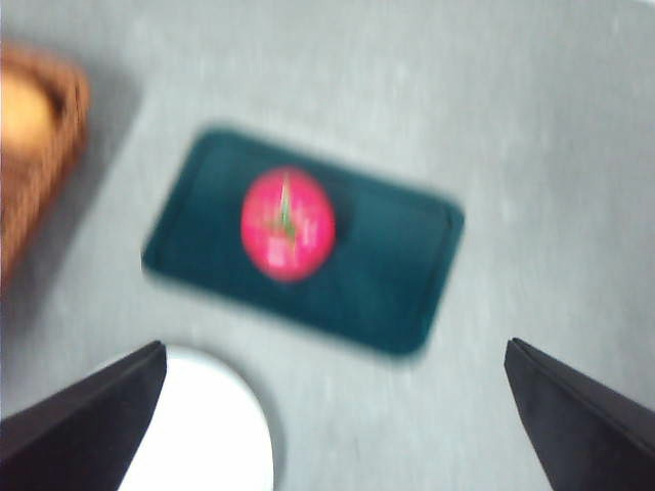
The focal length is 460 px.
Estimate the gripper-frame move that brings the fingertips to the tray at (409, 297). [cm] Right 6.6 centimeters; down 12.1 centimeters; forward 26.2 centimeters
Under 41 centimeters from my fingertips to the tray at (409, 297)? Yep
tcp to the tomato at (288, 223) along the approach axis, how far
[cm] About 23.1 centimeters
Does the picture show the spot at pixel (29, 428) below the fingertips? Yep
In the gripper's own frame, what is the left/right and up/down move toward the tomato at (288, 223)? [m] Left 0.037 meters; down 0.041 meters
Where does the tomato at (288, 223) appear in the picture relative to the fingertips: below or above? Above
